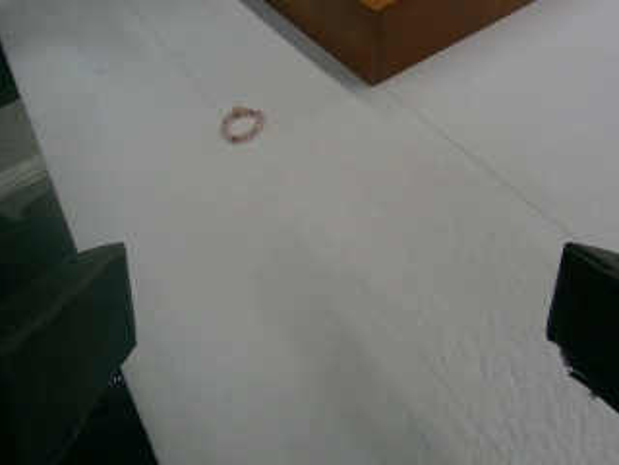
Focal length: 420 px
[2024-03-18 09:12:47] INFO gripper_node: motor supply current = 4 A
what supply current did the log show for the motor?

4 A

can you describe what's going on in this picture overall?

it's a close view down onto a whitish, slightly textured surface with faint straight lines across it. a small beaded loop lies toward the upper left, and the corner of a brown wooden-looking object pokes in at the top. dark gripper fingers show at the left and right edges.

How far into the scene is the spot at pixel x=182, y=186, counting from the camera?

~23.5 centimetres.

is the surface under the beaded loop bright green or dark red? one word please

white

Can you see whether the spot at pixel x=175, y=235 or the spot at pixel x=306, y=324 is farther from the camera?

The spot at pixel x=175, y=235.

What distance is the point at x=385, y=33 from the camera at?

~23.5 centimetres.

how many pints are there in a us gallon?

there are 8 pints in a us gallon.

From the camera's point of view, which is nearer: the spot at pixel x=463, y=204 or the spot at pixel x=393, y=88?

The spot at pixel x=463, y=204.

